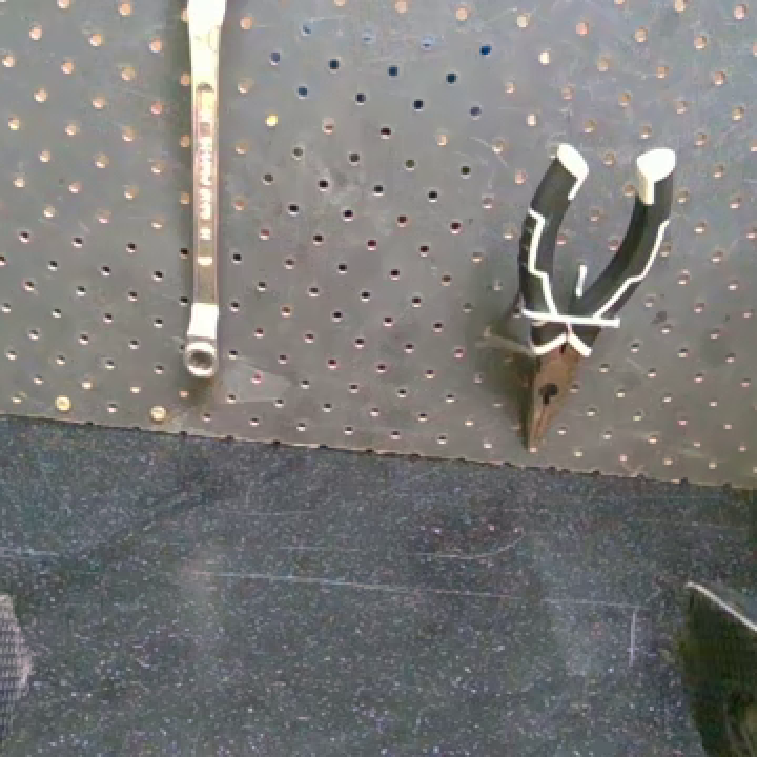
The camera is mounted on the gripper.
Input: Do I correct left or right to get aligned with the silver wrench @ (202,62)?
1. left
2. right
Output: 1.
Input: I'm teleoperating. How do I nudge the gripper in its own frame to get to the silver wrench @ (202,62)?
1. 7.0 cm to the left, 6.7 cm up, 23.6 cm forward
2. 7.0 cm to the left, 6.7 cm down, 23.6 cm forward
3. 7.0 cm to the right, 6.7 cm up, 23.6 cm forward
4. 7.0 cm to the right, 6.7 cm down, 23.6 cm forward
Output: 1.
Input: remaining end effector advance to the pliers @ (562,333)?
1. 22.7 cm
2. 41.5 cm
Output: 1.
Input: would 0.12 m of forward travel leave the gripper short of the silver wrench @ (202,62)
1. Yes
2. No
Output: 1.
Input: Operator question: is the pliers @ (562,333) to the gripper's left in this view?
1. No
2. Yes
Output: 1.
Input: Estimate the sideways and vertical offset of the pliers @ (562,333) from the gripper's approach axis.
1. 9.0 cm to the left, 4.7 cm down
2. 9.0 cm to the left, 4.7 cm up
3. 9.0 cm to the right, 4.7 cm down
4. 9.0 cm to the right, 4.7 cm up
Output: 3.
